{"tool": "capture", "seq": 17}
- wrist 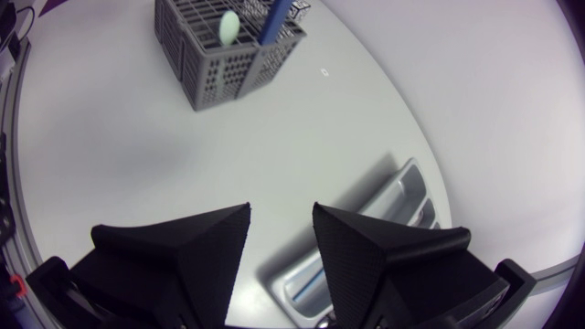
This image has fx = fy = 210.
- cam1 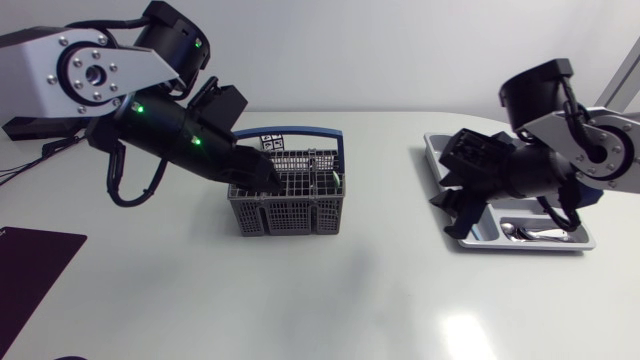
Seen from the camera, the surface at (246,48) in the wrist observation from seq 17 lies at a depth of 18.9 centimetres.
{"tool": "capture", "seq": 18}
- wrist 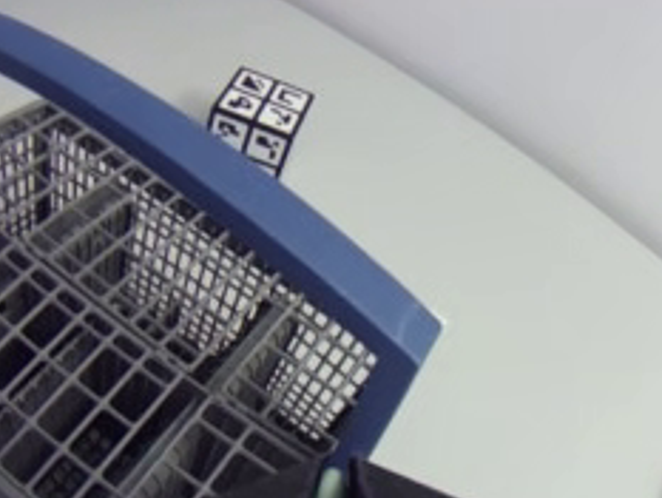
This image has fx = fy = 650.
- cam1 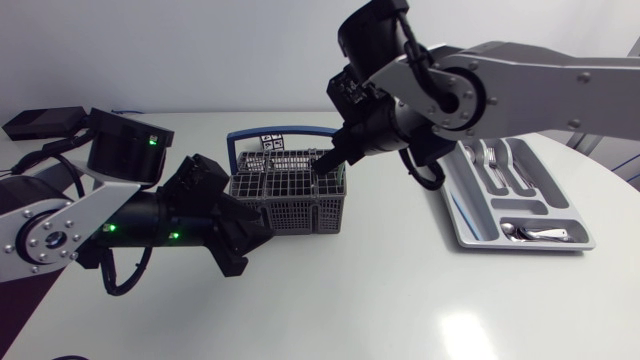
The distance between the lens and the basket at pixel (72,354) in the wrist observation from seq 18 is 21.9 centimetres.
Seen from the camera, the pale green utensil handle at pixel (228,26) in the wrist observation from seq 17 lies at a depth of 16.3 centimetres.
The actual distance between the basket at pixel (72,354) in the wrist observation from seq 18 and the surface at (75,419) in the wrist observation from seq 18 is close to 2.4 centimetres.
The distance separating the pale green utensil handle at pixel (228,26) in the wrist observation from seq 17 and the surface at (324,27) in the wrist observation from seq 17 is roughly 43.6 centimetres.
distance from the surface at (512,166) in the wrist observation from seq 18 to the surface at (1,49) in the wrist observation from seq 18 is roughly 51.9 centimetres
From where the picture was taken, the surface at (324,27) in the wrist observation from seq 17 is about 49.5 centimetres away.
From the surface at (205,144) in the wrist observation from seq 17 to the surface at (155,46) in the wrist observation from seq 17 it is 20.9 centimetres.
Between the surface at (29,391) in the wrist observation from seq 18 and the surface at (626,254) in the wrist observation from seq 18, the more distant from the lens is the surface at (626,254) in the wrist observation from seq 18.
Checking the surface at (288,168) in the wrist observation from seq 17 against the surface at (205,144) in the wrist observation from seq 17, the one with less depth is the surface at (205,144) in the wrist observation from seq 17.
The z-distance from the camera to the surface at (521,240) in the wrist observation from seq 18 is 53.7 centimetres.
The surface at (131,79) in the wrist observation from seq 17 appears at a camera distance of 23.8 centimetres.
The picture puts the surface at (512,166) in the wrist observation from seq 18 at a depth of 60.6 centimetres.
